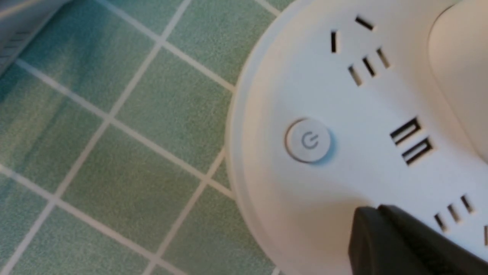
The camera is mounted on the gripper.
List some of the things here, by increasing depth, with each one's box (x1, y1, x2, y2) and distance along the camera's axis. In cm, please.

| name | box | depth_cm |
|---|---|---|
| white plastic object | [429, 0, 488, 162] | 11.3 |
| white plastic object | [285, 118, 331, 163] | 12.0 |
| white plastic object | [226, 0, 488, 275] | 12.3 |

